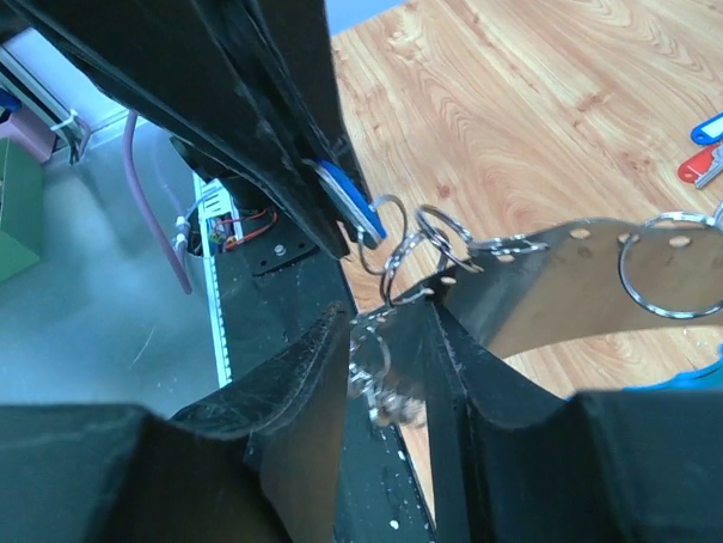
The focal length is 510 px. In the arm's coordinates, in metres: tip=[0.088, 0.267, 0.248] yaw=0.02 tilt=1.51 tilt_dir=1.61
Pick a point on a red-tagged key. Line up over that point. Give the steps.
Red-tagged key: at (696, 165)
Spot straight below the gripper: (366, 315)
Error right in the image ≈ 0.204 m
Error up in the image ≈ 0.234 m
Image right, in the arm's axes = (cos(yaw), sin(yaw)) = (cos(0.02), sin(0.02)) = (1.000, 0.020)
Image up, in the arm's axes = (-sin(yaw), cos(yaw)) = (-0.020, 1.000)
Move = error right × image right + error up × image up = 0.204 × (1.000, 0.020) + 0.234 × (-0.020, 1.000) = (0.199, 0.238) m
Target = tip + move = (0.088, 0.267) + (0.199, 0.238) = (0.287, 0.505) m
Length of the move = √(0.199² + 0.238²) = 0.310 m
Lined up already (within 0.02 m)? 0.310 ≥ 0.02, so no
